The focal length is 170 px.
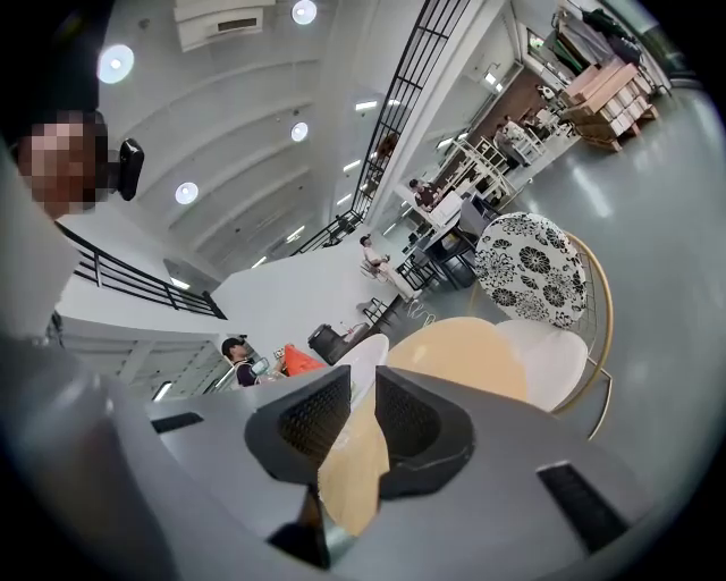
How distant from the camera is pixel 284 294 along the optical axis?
3757mm

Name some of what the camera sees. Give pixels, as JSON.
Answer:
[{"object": "watermelon", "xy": [300, 360]}, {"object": "plate", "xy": [365, 355]}]

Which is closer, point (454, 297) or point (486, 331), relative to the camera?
point (486, 331)

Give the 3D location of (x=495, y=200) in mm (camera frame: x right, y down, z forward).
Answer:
(3099, -1995, 3202)

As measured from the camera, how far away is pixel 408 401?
0.236ft

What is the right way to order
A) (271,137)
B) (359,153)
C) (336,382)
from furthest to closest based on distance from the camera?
(359,153) > (271,137) > (336,382)

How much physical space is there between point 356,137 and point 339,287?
415.8 centimetres

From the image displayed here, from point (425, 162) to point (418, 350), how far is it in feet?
16.760

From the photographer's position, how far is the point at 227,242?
14.891ft

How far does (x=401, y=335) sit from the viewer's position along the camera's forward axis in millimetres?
2574

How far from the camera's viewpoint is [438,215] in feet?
6.574

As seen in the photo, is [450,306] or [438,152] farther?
[438,152]

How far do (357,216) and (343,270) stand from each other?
3.257 metres

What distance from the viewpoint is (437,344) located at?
1.448 feet

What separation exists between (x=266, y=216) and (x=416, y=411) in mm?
6558

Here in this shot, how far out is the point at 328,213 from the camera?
665.5 cm

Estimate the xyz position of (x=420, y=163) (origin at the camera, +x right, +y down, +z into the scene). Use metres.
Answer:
(1.499, -3.182, 3.837)

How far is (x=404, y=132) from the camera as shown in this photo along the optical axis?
297.1 centimetres
